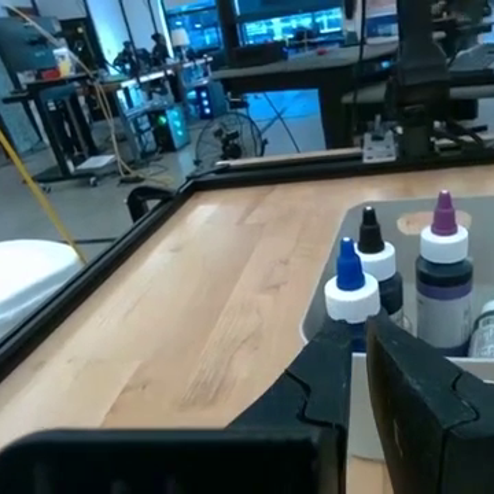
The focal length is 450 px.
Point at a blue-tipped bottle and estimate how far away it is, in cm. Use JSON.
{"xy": [351, 290], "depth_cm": 21.5}
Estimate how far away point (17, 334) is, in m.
0.40
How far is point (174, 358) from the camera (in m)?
0.36
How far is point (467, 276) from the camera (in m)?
0.25
